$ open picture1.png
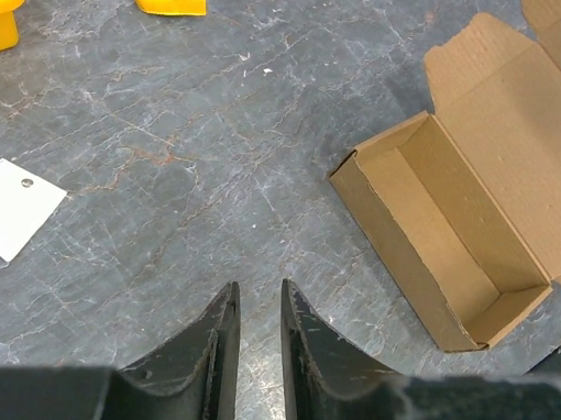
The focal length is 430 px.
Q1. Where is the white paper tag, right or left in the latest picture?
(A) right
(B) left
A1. B

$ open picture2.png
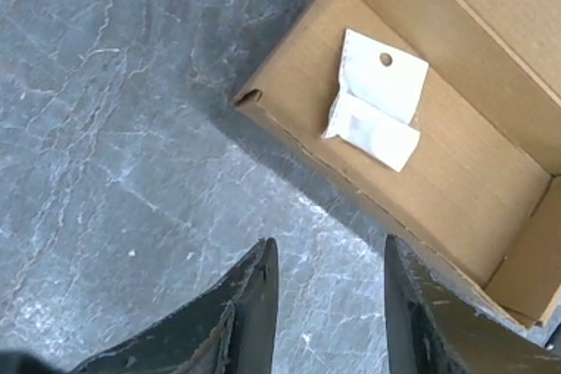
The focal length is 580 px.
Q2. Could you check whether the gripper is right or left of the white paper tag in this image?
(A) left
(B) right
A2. A

